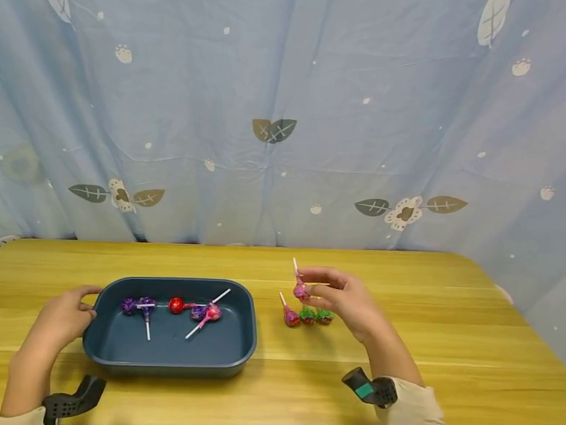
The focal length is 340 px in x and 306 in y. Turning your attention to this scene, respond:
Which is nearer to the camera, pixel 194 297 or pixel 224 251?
pixel 194 297

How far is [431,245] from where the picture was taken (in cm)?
80.6

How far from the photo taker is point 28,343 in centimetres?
34.2

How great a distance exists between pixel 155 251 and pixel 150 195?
0.142 meters

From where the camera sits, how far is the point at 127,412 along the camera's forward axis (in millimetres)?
416

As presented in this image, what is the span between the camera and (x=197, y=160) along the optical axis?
58.7 cm

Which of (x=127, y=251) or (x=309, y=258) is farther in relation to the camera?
(x=309, y=258)

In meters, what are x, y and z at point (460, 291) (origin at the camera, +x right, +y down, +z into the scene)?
(0.322, 0.164, 0.712)

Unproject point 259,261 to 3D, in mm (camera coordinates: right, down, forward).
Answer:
(-50, 113, 713)

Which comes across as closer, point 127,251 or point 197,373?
point 197,373

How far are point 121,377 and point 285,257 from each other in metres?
0.398

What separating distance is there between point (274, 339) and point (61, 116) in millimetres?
523

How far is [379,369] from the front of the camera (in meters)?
0.427

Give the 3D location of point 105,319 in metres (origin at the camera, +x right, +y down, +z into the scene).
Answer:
(-0.290, 0.196, 0.519)

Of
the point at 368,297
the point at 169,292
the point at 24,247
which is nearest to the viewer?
the point at 368,297

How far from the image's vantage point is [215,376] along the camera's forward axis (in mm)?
489

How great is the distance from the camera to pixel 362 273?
718mm

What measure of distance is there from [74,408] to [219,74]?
0.494m

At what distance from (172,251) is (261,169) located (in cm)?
26.8

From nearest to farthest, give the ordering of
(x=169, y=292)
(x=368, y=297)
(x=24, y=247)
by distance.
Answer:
(x=368, y=297)
(x=169, y=292)
(x=24, y=247)

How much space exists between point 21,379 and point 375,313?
40.6 centimetres

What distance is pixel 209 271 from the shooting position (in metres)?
0.665

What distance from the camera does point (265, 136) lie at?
1.871ft
